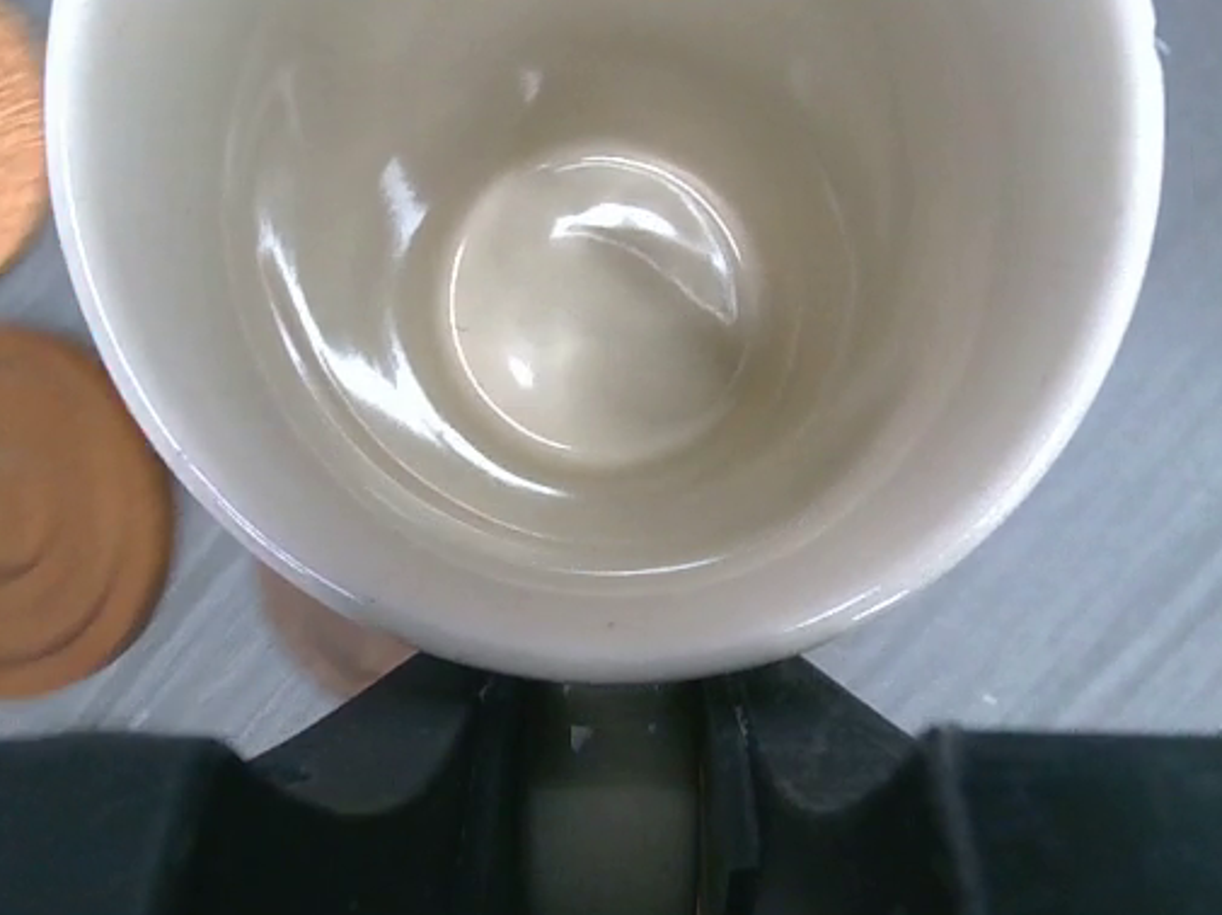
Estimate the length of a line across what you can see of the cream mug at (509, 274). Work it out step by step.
Real span ≈ 8.5 cm
Edges: (71, 274), (1143, 274)
Apparent span = 1143 - 71 = 1072 px
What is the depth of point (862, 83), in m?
0.12
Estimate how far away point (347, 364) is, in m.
0.12
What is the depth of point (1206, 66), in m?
0.26
